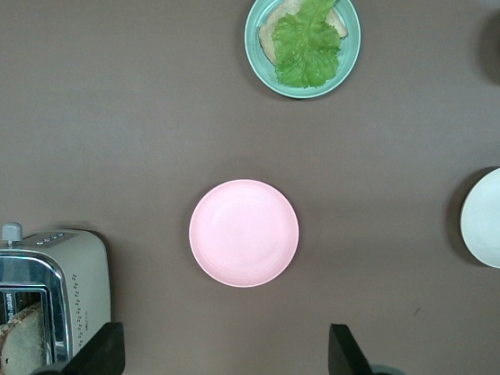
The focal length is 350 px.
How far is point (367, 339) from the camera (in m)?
0.693
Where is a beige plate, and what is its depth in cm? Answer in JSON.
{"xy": [499, 217], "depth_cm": 64.7}
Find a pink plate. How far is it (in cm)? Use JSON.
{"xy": [244, 233], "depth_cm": 65.5}
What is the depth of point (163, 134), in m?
0.627
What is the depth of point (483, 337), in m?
0.698
